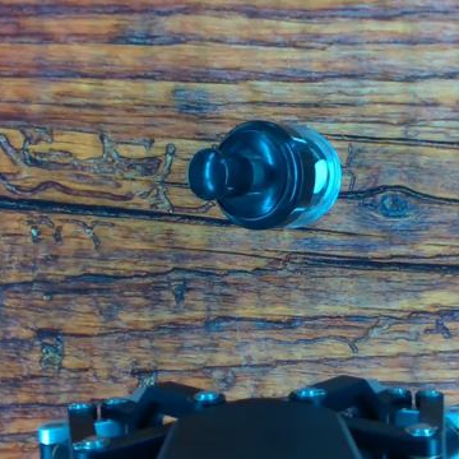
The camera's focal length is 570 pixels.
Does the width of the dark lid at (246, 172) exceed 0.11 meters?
nope

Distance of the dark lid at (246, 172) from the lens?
around 31.6 centimeters

